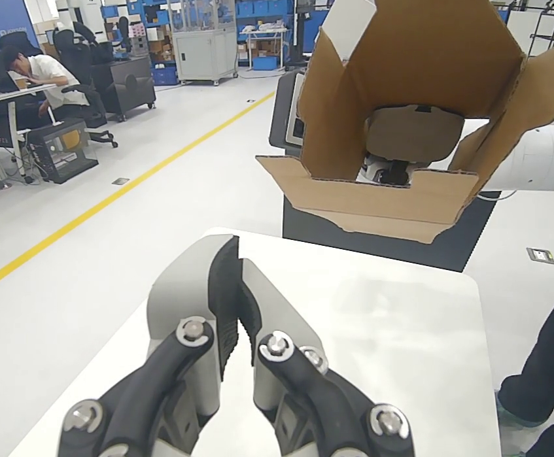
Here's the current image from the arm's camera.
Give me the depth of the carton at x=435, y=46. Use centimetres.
approx. 15.2 cm
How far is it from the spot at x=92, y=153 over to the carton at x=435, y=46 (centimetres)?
approx. 348.7 cm
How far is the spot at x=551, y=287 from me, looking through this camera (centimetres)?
approx. 162.5 cm
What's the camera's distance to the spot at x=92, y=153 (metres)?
approx. 2.988 m
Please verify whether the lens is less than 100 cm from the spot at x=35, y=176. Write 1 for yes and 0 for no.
0
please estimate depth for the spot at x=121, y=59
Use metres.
approx. 3.919 m
